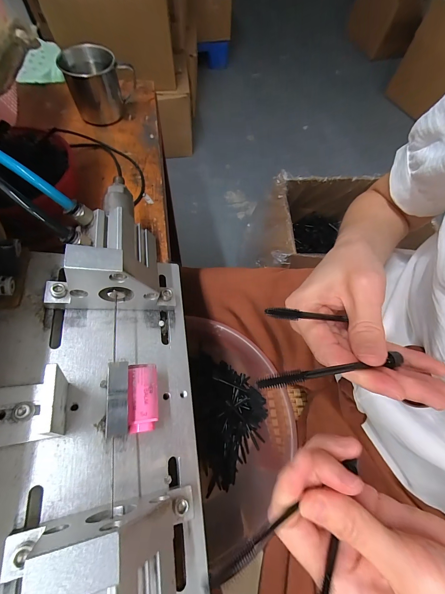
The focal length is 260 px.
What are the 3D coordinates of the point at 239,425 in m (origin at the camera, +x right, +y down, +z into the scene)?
(0.029, 0.220, 0.447)

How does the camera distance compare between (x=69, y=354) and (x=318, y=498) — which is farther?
(x=69, y=354)

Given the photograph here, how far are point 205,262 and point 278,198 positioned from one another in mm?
512

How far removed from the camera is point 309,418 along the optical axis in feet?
1.257

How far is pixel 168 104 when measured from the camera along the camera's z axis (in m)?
1.176

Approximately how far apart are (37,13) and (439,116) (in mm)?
1671

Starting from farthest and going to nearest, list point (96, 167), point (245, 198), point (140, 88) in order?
point (245, 198) → point (140, 88) → point (96, 167)

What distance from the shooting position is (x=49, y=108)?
39.8 cm

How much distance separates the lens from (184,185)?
134.3 cm

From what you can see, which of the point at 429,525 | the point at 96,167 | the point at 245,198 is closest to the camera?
the point at 429,525

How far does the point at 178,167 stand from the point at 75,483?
1459 mm

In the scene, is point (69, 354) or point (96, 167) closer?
point (69, 354)

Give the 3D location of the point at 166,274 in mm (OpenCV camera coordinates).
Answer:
(-60, -24, 280)

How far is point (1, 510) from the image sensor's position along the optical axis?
16.0 cm

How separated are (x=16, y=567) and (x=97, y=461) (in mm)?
58

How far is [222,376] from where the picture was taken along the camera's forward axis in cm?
45.4

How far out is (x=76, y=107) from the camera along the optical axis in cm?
39.0

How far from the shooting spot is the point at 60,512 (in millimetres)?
167

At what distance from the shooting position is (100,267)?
0.183 metres

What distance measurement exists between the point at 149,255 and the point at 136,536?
0.638 feet

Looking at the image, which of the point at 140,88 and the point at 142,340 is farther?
the point at 140,88

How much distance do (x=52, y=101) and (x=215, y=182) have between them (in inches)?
42.90

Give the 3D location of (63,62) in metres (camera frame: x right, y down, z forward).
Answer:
(-0.210, -0.311, 0.345)
